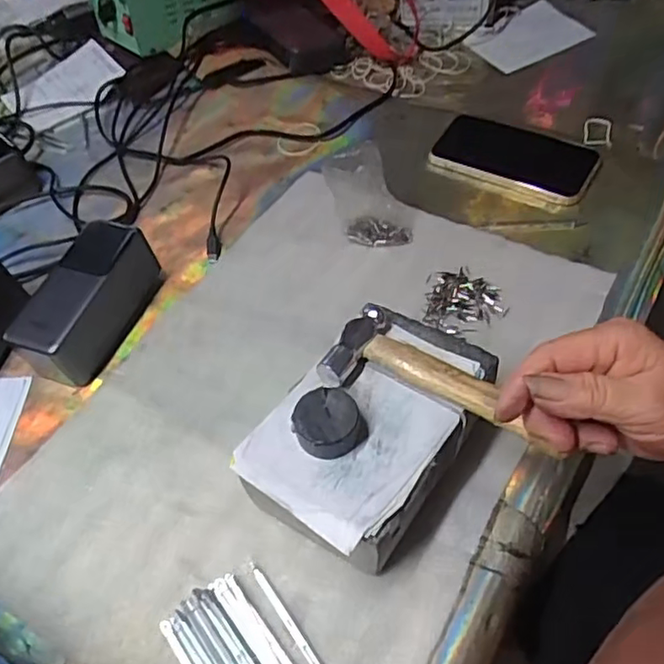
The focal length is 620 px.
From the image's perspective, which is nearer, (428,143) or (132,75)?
(428,143)

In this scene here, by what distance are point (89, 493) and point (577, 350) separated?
0.33 m

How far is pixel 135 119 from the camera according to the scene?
2.241ft

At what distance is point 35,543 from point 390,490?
24.5 cm

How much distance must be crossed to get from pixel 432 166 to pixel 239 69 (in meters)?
0.26

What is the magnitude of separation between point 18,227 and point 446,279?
404mm

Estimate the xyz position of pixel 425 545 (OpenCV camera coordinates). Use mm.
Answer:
(59, 136, 385)

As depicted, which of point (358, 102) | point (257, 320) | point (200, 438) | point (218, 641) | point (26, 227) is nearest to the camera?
point (218, 641)

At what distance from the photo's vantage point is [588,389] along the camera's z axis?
0.29 metres

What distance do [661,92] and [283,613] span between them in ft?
2.04

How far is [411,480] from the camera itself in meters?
0.35

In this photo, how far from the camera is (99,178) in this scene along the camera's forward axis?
624 millimetres

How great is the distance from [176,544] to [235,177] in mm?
367

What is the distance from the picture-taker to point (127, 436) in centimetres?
45.4

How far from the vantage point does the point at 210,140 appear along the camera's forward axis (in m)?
0.67

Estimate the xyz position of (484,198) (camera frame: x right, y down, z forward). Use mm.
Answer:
(138, -119, 571)

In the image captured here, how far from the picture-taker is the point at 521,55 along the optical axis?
68.3cm

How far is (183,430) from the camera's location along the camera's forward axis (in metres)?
0.45

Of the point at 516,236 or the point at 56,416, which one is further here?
the point at 516,236

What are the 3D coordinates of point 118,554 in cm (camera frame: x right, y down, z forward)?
(-14.1, 14.7, 40.2)

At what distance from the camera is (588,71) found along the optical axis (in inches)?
28.36

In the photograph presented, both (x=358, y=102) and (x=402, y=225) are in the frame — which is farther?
(x=358, y=102)

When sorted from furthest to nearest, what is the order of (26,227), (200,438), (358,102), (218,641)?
1. (358,102)
2. (26,227)
3. (200,438)
4. (218,641)
